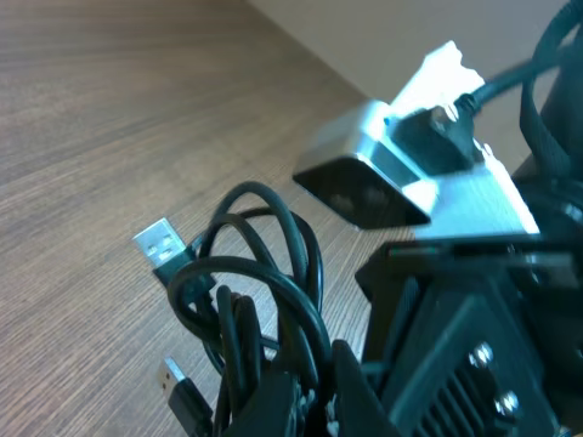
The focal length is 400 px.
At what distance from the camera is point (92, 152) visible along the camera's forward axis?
1.262ft

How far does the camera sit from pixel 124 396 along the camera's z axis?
0.266 m

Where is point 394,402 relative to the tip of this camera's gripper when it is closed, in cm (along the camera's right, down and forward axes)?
(2.2, 1.7, 1.1)

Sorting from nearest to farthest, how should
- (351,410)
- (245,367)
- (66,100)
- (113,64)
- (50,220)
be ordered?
(351,410) → (245,367) → (50,220) → (66,100) → (113,64)

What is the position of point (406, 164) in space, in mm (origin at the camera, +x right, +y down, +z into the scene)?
(37, -17, 123)

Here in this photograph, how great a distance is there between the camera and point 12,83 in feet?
1.279

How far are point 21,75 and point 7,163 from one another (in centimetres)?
12.0

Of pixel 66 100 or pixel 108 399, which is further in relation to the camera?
pixel 66 100

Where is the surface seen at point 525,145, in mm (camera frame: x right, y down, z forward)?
(475, -149, 764)

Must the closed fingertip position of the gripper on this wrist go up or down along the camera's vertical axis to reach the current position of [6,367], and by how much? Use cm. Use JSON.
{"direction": "down", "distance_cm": 5.6}

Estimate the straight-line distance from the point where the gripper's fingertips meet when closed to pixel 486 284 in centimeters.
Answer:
6.0

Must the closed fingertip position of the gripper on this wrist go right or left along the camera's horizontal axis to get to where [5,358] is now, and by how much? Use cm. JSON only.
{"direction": "left", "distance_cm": 17.9}

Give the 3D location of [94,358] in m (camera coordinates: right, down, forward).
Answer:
(-0.132, 0.094, 0.272)

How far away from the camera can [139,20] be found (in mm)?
576

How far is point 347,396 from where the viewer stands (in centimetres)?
6.6

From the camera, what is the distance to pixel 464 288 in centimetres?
12.0

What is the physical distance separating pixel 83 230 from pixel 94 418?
146mm

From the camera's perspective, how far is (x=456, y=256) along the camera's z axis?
0.138 metres

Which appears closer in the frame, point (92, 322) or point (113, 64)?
point (92, 322)

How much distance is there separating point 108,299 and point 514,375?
10.90 inches

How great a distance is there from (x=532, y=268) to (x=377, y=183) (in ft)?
0.180

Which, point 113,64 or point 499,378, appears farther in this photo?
point 113,64

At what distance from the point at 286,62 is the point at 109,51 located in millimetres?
341

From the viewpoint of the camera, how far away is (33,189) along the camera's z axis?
1.081 feet

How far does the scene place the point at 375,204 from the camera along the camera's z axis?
0.134 meters

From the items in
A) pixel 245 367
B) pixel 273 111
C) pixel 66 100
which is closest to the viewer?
pixel 245 367

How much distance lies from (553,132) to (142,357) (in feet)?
0.939
